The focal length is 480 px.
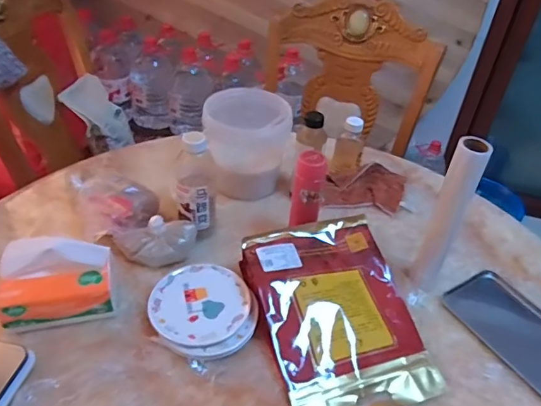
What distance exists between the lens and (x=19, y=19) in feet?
4.20

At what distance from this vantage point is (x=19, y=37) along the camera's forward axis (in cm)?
129.4

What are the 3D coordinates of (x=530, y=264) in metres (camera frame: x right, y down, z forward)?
(0.524, 0.124, 0.932)

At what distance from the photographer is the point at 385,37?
1262 mm

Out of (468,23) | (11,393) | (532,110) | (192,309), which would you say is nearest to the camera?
(11,393)

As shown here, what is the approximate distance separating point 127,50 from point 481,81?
1414 millimetres

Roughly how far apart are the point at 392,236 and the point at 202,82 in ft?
3.50

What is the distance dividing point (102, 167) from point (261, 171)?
349 mm

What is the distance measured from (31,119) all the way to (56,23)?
0.29m

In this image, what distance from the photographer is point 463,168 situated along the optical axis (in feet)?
2.31

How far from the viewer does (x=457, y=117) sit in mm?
1968

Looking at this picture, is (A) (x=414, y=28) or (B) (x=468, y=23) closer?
(A) (x=414, y=28)

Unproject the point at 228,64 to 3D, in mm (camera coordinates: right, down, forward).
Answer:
(-149, -495, 1712)

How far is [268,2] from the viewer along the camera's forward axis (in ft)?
6.14

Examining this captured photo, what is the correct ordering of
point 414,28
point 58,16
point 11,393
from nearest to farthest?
point 11,393 → point 414,28 → point 58,16

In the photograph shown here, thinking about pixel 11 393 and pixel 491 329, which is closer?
pixel 11 393

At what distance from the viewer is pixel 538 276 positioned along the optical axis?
0.91m

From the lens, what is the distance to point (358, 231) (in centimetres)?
86.2

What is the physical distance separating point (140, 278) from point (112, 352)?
145 mm

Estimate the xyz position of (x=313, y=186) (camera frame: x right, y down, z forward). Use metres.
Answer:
(0.074, -0.028, 0.820)

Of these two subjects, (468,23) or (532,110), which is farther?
(532,110)

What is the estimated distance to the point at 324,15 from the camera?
1.28 meters

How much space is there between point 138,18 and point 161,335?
161.0 centimetres
